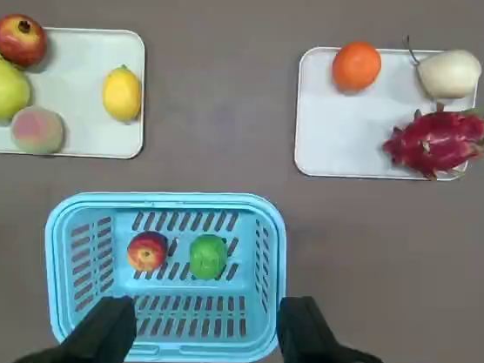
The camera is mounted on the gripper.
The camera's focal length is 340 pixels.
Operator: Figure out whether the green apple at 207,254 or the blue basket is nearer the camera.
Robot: blue basket
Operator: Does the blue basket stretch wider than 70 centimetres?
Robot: No.
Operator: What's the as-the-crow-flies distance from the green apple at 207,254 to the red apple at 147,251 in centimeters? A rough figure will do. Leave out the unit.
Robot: 10
